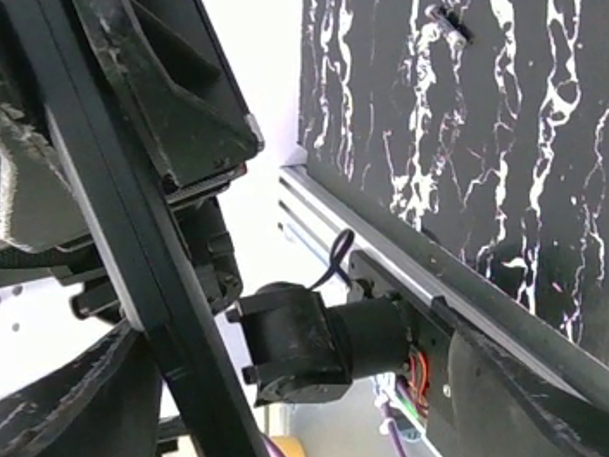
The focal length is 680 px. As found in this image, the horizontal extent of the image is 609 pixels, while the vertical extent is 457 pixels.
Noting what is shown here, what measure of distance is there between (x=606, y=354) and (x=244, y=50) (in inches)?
19.64

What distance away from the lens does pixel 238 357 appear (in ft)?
1.575

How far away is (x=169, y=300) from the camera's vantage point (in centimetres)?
10.9

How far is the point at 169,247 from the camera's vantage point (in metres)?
0.109

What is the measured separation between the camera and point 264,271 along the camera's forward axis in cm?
85.9

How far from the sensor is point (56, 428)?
0.291 feet

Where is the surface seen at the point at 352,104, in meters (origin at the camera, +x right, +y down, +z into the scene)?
(0.044, -0.112, 0.620)

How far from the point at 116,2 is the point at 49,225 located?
0.072 meters

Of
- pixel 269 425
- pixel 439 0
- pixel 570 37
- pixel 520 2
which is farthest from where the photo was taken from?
pixel 269 425

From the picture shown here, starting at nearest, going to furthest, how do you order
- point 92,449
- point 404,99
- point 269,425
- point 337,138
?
1. point 92,449
2. point 404,99
3. point 337,138
4. point 269,425

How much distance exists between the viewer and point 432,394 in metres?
0.531

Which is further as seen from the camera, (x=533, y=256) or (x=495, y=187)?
(x=495, y=187)

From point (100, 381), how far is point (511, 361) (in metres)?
0.068

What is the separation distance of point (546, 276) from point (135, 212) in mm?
346

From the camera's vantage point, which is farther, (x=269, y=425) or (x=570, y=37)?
(x=269, y=425)

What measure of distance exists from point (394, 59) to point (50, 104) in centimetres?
46.9

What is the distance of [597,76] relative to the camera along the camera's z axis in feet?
1.154

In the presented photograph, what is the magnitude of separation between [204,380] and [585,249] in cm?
31.4

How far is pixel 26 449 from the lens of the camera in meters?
0.082

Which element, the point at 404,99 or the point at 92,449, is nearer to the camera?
the point at 92,449

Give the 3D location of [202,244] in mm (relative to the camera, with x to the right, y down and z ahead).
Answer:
(-45, 7, 302)

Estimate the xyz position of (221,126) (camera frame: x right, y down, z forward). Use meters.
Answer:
(-0.018, -0.022, 0.149)

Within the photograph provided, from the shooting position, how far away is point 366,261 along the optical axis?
1.989 feet
